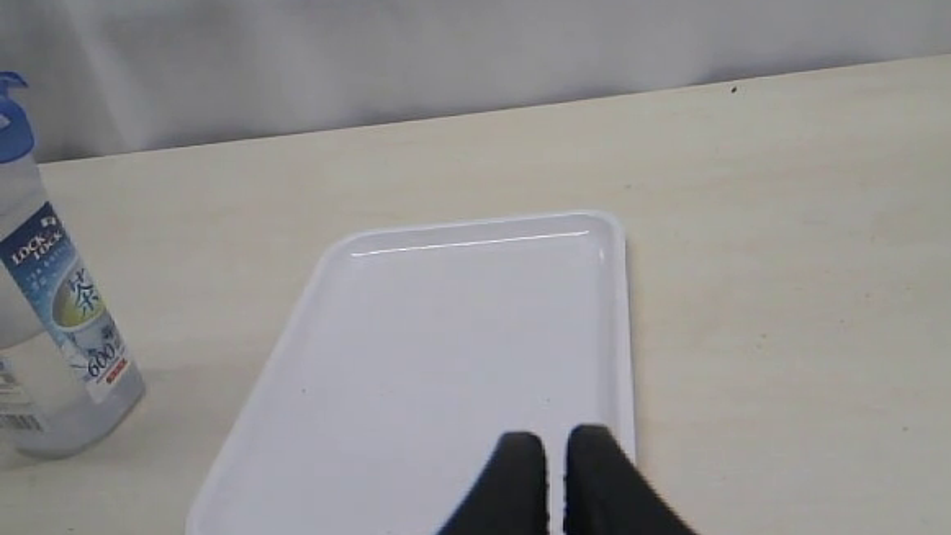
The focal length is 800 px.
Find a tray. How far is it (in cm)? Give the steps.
Pixel: (442, 365)
Endpoints: (251, 395), (633, 393)
Size in the image = sqrt((633 - 251)**2 + (395 - 393)**2) = 382 px
True size ~ 19.6 cm
Depth = focal length * true size / size in the image = 800 * 19.6 / 382 = 41.0 cm
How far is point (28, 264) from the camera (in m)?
0.365
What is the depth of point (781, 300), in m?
0.443
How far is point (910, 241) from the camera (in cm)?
47.2
